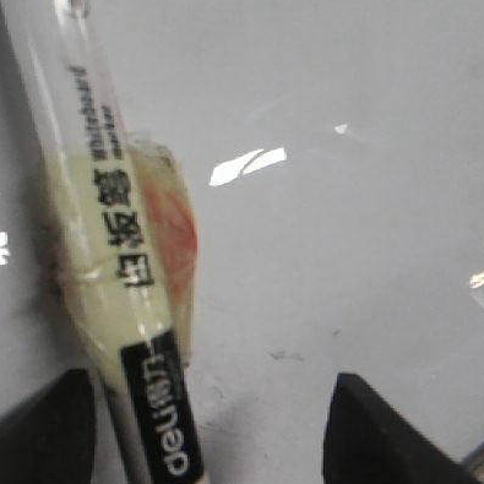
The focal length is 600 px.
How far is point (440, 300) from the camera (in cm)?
19.9
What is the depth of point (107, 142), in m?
0.10
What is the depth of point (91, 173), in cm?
10.0
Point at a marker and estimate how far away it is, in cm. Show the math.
Pixel: (114, 288)
Edge pixels: (68, 272), (157, 252)
Apparent size = sqrt((157 - 68)**2 + (272 - 252)**2) = 91 px
Actual size ~ 1.6 cm
Distance from the camera = focal length * actual size / apparent size = 600 * 1.6 / 91 = 10.5 cm
